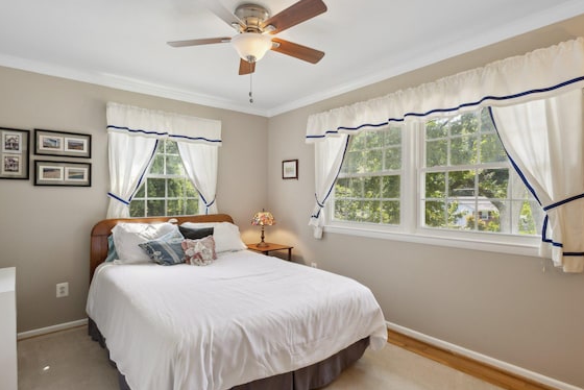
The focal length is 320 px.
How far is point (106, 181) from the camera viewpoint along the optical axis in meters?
3.36

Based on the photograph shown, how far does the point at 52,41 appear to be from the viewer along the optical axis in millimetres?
2567

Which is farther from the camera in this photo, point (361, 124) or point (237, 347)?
point (361, 124)

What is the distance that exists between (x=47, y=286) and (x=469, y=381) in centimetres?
369

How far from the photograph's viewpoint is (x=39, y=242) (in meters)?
2.97

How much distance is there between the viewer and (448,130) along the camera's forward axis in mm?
2878

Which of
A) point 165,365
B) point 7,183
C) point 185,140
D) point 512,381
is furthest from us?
point 185,140

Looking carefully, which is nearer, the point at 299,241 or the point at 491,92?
the point at 491,92

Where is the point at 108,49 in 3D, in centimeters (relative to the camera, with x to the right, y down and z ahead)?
(-156, -124, 272)

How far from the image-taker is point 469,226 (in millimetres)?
2745

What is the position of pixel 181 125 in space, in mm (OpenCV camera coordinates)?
(-1311, -823, 3821)

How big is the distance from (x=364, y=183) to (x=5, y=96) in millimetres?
3502

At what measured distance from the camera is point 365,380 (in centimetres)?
232

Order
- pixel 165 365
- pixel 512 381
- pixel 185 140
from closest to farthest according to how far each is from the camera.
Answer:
pixel 165 365 → pixel 512 381 → pixel 185 140

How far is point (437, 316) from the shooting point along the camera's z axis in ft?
9.40

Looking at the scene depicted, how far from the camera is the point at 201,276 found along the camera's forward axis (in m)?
2.57

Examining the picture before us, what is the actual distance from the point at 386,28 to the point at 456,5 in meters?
0.47

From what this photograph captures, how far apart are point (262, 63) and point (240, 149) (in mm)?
1571

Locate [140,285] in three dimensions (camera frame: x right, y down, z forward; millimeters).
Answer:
(-1097, 652, 2301)

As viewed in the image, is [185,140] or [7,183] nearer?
[7,183]

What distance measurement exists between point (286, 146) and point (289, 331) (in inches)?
115

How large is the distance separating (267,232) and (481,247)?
109 inches

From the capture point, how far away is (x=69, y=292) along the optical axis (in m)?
3.13
